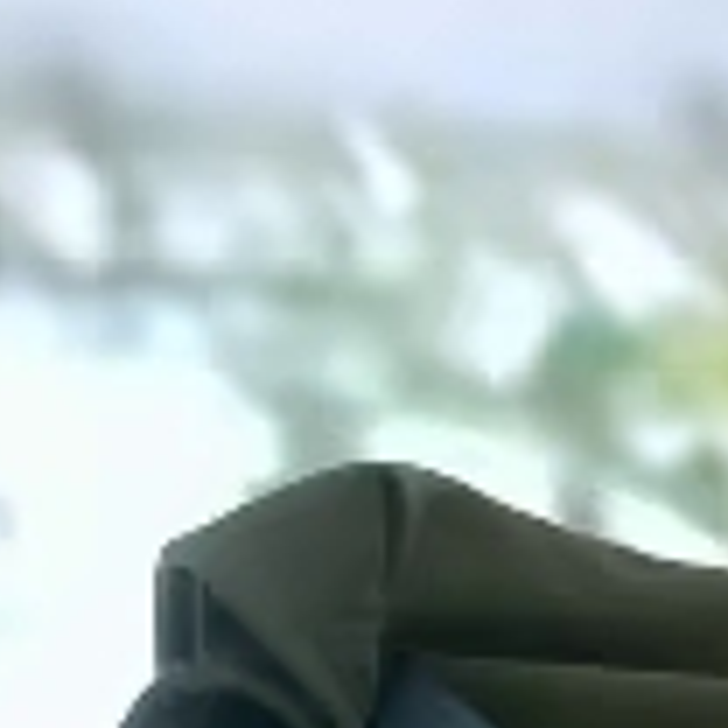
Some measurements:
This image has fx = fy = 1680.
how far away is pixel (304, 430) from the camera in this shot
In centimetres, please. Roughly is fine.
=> 57
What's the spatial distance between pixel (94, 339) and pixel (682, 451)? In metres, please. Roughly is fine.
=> 0.21
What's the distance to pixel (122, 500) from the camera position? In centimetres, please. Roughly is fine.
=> 55
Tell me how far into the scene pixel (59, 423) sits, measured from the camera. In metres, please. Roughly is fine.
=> 0.56
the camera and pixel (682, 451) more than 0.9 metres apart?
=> Nope.
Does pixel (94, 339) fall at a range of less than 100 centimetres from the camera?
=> Yep.
